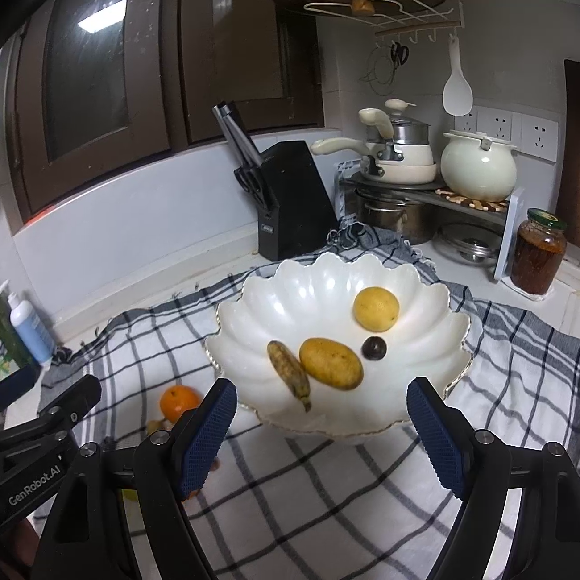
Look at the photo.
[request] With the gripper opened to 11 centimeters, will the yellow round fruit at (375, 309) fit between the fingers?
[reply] Yes
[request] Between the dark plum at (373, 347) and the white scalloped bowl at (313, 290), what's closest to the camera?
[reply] That's the dark plum.
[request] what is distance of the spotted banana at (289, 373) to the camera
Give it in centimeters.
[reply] The depth is 27.7 centimeters.
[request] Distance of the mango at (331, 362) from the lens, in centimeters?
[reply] Depth: 27.8 centimeters.
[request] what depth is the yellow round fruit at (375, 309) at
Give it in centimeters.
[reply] 32.9 centimeters, roughly.
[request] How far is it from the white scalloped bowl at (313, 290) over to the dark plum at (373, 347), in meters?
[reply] 0.136 meters or so.
